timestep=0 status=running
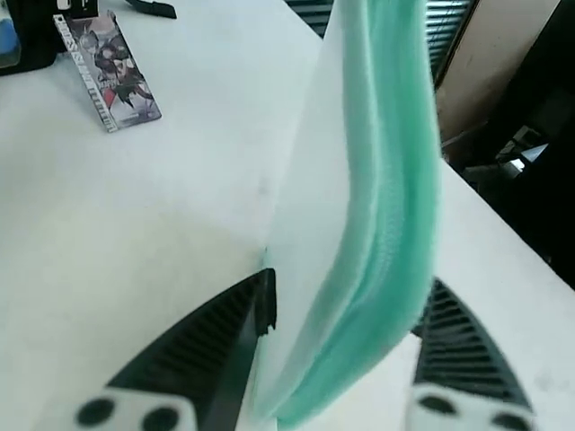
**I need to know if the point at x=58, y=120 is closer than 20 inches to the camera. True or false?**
True.

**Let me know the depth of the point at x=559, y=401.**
11.2 inches.

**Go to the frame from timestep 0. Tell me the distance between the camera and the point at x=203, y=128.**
13.4 inches.

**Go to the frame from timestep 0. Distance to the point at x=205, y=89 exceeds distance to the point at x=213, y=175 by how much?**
2.1 inches.

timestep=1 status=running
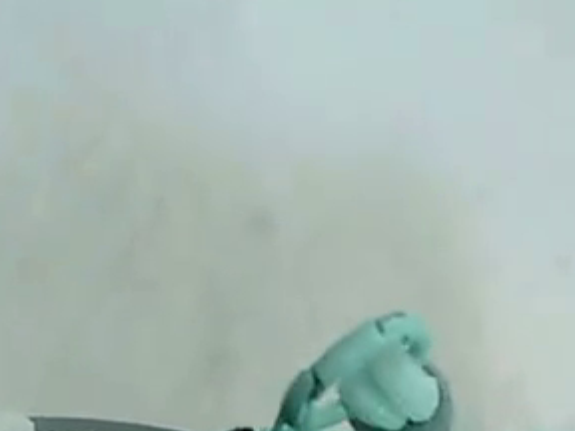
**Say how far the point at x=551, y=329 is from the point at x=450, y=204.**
2.4 inches.

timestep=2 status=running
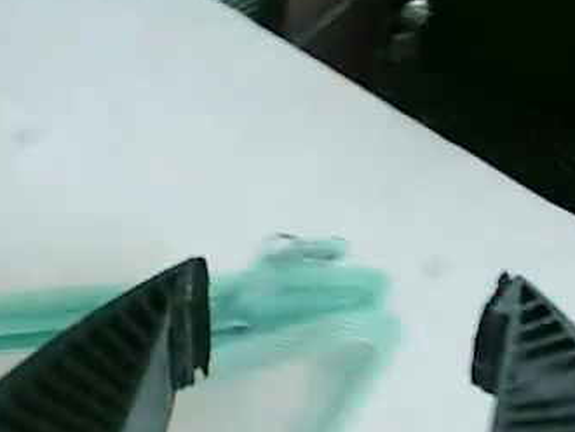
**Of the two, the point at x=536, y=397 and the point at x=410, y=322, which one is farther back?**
The point at x=410, y=322.

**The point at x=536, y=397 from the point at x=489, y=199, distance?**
15.8 inches.

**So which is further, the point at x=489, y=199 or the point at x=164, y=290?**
The point at x=489, y=199.

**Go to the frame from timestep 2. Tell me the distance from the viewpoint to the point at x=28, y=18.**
20.3 inches.

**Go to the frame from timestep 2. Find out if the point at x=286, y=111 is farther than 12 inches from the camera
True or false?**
True.

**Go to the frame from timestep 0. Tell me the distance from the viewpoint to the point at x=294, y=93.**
15.8 inches.

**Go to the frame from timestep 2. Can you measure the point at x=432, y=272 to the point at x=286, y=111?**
5.5 inches.

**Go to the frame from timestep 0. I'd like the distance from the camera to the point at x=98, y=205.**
10.8 inches.

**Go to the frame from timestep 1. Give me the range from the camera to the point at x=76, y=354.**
12.6 inches.

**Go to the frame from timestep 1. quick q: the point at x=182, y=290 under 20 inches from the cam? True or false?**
True.

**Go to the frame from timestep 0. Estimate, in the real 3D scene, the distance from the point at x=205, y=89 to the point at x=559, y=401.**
14.7 inches.

